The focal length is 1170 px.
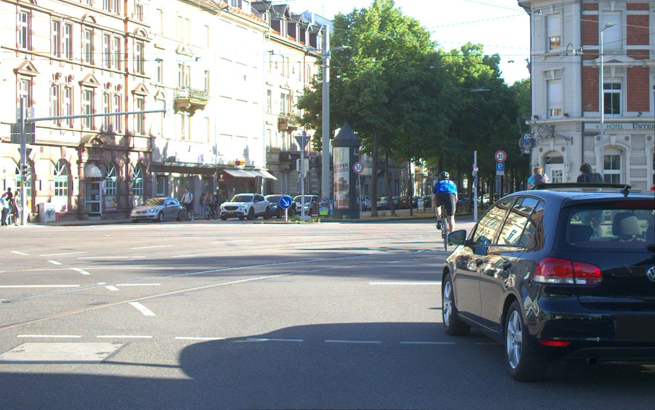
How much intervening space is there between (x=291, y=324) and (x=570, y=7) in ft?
161

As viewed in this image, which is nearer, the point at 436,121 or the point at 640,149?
the point at 640,149

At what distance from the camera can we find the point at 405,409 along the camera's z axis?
7866 mm

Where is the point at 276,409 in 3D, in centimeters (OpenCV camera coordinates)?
(-33, 137, 771)

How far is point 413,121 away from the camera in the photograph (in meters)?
68.5

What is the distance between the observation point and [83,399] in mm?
7944

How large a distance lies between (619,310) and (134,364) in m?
3.79

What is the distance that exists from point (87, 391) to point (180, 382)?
29.9 inches

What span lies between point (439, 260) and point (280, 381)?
13.0 metres

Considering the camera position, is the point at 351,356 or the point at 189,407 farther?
the point at 351,356

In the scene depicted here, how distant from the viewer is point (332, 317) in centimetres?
1290

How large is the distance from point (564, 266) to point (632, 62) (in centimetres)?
5129

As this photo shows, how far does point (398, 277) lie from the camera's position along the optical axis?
59.0 feet

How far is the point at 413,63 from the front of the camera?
6963 cm

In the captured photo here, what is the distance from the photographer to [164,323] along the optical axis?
39.0 feet

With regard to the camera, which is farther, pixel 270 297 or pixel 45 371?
pixel 270 297

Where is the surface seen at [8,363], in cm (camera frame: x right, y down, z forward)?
(-254, 129, 933)

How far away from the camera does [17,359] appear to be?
30.9ft

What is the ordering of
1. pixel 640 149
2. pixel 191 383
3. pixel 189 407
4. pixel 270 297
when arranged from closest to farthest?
pixel 189 407 → pixel 191 383 → pixel 270 297 → pixel 640 149

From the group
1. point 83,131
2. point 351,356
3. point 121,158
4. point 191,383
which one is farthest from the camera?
point 121,158

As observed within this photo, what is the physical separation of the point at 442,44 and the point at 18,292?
2264 inches

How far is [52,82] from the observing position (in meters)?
63.3

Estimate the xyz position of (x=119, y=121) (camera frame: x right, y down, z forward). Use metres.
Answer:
(-12.64, -4.83, 71.69)
